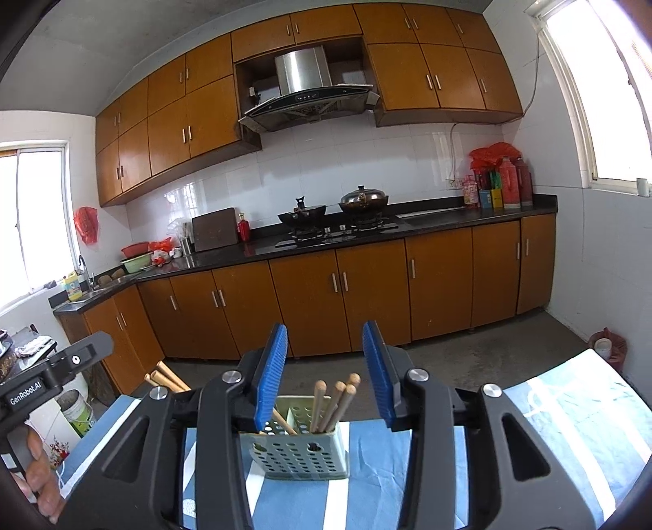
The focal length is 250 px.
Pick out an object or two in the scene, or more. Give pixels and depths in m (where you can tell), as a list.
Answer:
- striped cloth (571,412)
- loose chopsticks (167,377): 0.210 m

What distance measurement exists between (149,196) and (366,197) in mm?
2059

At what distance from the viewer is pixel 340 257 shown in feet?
4.480

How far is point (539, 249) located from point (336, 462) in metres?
1.751

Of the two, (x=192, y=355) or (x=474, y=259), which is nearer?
(x=474, y=259)

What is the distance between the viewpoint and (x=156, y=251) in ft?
6.225

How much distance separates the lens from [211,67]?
1266 mm

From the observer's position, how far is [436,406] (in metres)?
0.064

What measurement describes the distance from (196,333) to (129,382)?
69.3 centimetres

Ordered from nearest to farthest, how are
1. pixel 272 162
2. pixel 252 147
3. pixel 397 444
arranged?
pixel 397 444 < pixel 252 147 < pixel 272 162

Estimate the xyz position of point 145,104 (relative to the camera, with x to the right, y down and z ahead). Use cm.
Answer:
(-149.7, -132.7, 135.7)

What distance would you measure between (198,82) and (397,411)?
2086mm

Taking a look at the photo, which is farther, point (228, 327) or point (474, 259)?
point (228, 327)

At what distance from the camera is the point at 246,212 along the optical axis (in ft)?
6.324

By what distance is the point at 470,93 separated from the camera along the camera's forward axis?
120.0 centimetres

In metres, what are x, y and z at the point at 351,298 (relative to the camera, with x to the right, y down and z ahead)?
(0.150, 0.192, 1.428)

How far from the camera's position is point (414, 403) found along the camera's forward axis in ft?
0.238

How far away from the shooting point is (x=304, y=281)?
1.419 metres
